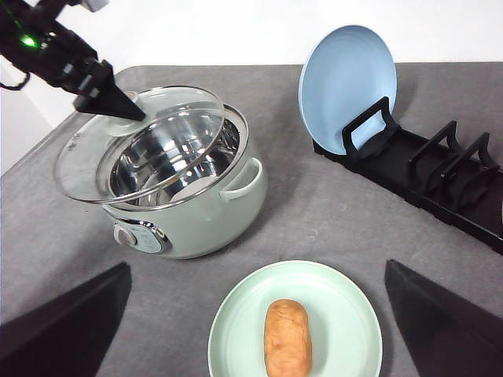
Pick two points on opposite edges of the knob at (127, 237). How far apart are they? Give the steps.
Actual size: about 3.3 cm
Opposite edges: (114, 231), (136, 242)
Apparent size = sqrt((136 - 114)^2 + (242 - 231)^2) = 25 px
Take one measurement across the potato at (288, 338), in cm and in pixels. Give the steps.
Actual size: about 5.0 cm
Opposite edges: (264, 338), (310, 338)
Apparent size = 310 - 264 = 46 px
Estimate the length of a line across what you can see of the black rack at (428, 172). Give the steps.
Actual size: about 12.5 cm
Opposite edges: (406, 200), (449, 122)
Apparent size = sqrt((449 - 406)^2 + (200 - 122)^2) = 89 px
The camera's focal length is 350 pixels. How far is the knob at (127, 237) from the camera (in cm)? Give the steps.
Distance from the camera = focal length * actual size / apparent size = 350 * 3.3 / 25 = 46.2 cm
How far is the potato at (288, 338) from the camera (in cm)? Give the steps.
Distance from the camera = focal length * actual size / apparent size = 350 * 5.0 / 46 = 38.0 cm
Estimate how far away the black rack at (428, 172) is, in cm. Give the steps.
Distance from the camera = focal length * actual size / apparent size = 350 * 12.5 / 89 = 49.2 cm
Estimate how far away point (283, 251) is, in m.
0.52
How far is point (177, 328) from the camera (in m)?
0.48
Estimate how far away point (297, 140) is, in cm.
68.8
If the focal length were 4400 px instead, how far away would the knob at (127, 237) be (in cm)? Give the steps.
Distance from the camera = focal length * actual size / apparent size = 4400 * 3.3 / 25 = 580.8 cm
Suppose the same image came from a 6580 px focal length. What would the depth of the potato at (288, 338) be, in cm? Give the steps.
Distance from the camera = focal length * actual size / apparent size = 6580 * 5.0 / 46 = 715.2 cm
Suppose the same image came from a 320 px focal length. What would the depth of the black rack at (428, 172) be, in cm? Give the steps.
Distance from the camera = focal length * actual size / apparent size = 320 * 12.5 / 89 = 44.9 cm
